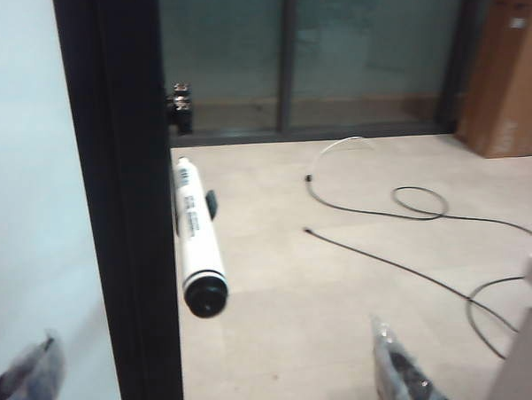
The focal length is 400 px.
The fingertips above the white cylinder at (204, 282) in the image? No.
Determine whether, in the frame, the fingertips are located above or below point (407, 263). The fingertips appear below point (407, 263) in the frame.
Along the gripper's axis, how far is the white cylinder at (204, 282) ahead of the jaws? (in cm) The white cylinder is 4 centimeters ahead.
